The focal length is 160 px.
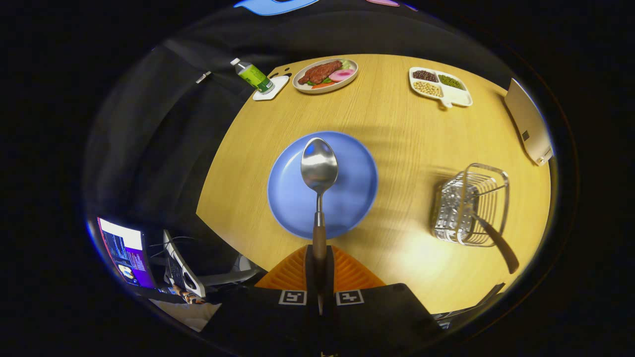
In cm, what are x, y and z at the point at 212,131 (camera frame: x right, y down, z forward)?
(-60.7, -34.4, 71.6)

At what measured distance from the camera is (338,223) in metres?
0.25

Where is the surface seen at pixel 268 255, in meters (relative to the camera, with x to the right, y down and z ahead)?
(-0.107, 0.162, 0.289)

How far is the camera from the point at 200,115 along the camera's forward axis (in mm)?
610

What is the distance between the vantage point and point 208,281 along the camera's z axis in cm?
60.9

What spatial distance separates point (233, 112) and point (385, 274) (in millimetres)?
1054

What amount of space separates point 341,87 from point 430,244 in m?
0.45

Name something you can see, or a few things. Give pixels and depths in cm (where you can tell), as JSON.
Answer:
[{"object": "bottle", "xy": [253, 75], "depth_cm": 36.7}, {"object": "fork", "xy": [498, 243]}, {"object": "plate", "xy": [347, 198], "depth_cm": 25.8}, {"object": "wire cutlery holder", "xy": [471, 206]}, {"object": "spoon", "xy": [319, 171]}, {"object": "food dish", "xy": [325, 74], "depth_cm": 36.3}]

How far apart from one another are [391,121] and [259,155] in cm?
31.4

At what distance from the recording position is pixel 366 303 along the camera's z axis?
0.175ft

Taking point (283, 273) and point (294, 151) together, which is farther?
point (294, 151)

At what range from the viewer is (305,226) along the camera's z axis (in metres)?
0.27

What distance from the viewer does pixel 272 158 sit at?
359 mm

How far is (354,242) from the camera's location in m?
0.24

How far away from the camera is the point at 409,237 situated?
208mm

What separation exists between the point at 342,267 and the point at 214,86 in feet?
3.34

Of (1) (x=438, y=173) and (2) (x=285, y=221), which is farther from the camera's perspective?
(2) (x=285, y=221)

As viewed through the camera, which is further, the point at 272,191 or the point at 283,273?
the point at 272,191
